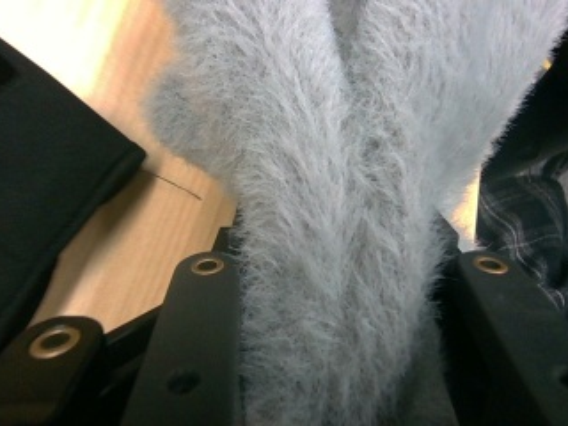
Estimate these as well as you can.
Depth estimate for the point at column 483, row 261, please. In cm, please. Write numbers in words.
eight centimetres

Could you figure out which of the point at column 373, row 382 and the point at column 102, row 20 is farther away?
the point at column 102, row 20

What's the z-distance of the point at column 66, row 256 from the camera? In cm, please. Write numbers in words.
fourteen centimetres

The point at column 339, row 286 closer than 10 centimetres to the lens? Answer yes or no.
yes

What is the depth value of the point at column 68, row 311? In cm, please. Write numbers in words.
thirteen centimetres

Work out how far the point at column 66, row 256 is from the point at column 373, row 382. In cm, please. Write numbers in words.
eleven centimetres

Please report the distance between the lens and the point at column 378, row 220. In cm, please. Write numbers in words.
eight centimetres

